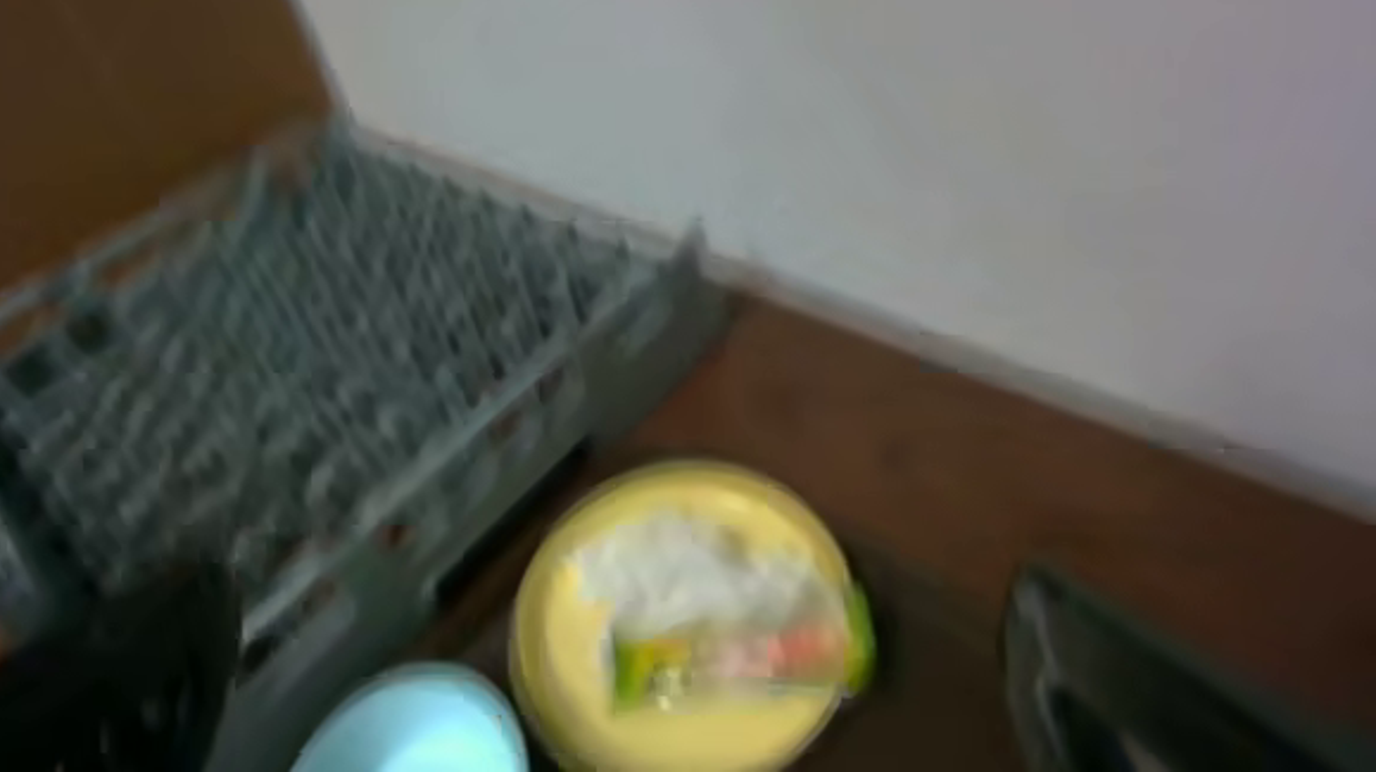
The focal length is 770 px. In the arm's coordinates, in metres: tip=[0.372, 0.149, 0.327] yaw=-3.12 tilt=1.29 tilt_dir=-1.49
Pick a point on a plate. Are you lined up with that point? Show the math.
Plate: at (566, 628)
Where the gripper would land if lowered vertically: below the picture
Error right in the picture ≈ -0.096 m
Error up in the picture ≈ 0.183 m
Picture right, in the arm's axes = (cos(yaw), sin(yaw)) = (cos(-3.12), sin(-3.12)) = (-1.000, -0.022)
Picture up, in the arm's axes = (-sin(yaw), cos(yaw)) = (0.022, -1.000)
Move = error right × picture right + error up × picture up = -0.096 × (-1.000, -0.022) + 0.183 × (0.022, -1.000) = (0.100, -0.181) m
New position = tip + move = (0.372, 0.149) + (0.100, -0.181) = (0.472, -0.032) m
Length of the move = √(0.100² + (-0.181)²) = 0.207 m
Lined up (within 0.02 m)? 0.207 ≥ 0.02, so no
